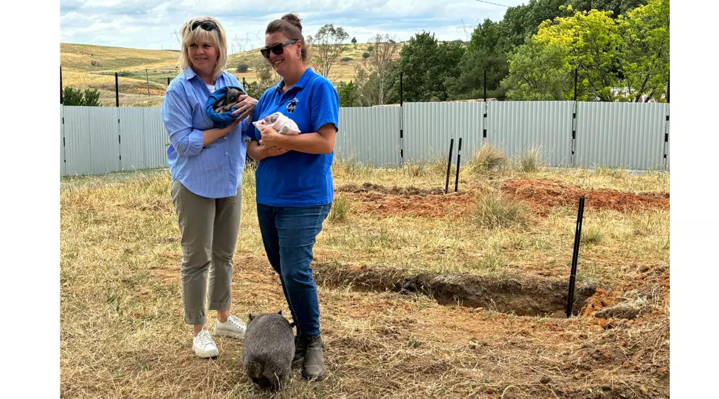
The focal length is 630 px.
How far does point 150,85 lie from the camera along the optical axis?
45.1m

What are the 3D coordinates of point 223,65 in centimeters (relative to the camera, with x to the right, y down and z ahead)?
(-70, -70, 324)

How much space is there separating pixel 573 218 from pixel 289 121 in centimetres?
566

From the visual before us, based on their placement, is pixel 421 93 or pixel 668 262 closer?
pixel 668 262

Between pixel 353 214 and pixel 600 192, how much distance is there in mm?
3922

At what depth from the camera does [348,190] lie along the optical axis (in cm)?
992

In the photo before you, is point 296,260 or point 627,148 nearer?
point 296,260

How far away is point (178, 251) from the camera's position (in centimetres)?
604

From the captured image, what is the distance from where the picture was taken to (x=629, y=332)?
3.60m

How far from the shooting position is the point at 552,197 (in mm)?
8781

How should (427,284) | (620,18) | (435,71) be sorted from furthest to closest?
(435,71), (620,18), (427,284)

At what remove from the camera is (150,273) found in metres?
5.28

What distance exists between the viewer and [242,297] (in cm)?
460

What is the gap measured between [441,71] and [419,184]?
25.0 meters

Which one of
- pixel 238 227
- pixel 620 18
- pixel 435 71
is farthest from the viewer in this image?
pixel 435 71

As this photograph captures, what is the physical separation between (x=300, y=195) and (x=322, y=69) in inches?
1425

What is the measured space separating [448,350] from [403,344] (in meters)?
0.27

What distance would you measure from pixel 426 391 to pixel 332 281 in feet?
7.61

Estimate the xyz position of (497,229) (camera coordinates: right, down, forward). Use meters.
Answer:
(1.51, 0.33, 6.87)

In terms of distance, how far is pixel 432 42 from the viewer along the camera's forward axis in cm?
3494

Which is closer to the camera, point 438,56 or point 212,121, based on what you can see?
point 212,121

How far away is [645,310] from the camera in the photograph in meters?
4.19

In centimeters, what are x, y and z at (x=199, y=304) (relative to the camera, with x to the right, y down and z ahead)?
(-86, 56, 335)
